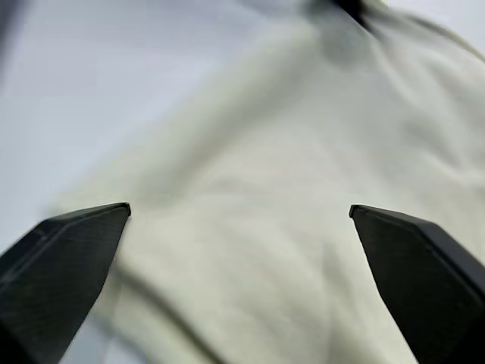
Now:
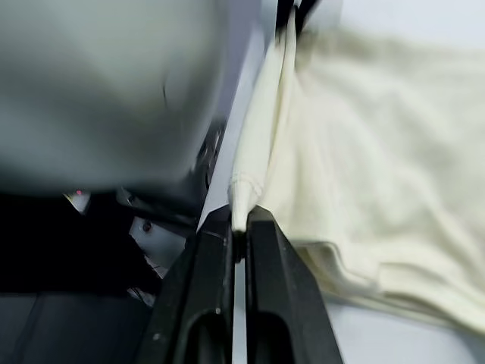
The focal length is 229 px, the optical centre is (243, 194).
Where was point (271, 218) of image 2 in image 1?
on the gripper
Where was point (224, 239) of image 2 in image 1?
on the gripper
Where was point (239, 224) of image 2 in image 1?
moved
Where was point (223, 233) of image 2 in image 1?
on the gripper
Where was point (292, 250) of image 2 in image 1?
on the gripper
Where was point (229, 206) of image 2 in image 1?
on the gripper
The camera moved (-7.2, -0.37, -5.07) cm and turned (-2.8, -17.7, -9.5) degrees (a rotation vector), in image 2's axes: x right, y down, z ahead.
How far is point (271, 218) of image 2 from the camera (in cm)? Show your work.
In image 1: it moves with the camera, so can't triangulate
Estimated depth ≈ 7.8 cm
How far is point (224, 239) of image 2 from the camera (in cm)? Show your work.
In image 1: it moves with the camera, so can't triangulate
Estimated depth ≈ 6.8 cm
